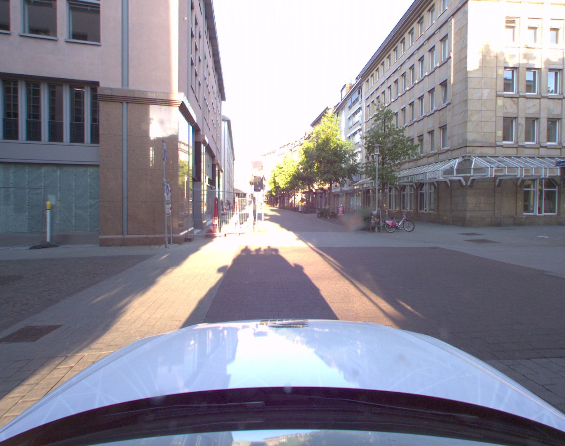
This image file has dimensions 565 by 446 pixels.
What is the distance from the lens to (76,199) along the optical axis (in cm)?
1046

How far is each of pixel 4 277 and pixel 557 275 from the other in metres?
11.8

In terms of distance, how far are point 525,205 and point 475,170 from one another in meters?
5.19

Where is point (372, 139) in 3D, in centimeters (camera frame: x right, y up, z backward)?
(557, 510, -1821)

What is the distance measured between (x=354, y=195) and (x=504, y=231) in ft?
82.5

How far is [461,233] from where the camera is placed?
51.0 feet

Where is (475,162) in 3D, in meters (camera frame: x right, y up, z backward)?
(11.25, 3.51, -17.25)

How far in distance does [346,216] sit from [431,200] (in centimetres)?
1341

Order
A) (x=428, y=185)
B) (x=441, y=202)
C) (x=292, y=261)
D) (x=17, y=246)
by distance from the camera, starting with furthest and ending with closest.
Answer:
(x=428, y=185)
(x=441, y=202)
(x=17, y=246)
(x=292, y=261)

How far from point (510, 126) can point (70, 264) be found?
23.2 m

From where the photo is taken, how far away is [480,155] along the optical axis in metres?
17.9

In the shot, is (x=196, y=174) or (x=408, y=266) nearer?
(x=408, y=266)

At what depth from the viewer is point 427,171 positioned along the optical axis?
64.3 feet

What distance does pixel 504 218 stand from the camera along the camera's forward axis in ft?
59.2

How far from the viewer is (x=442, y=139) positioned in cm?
2071

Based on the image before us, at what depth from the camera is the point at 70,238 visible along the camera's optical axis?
10.5 m

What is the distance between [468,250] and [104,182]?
12795mm

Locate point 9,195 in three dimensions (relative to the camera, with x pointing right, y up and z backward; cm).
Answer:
(-926, 95, -1001)

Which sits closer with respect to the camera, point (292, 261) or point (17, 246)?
point (292, 261)

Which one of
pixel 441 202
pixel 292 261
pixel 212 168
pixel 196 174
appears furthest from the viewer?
pixel 212 168

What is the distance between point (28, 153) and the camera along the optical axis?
989cm

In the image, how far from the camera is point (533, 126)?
61.6 feet
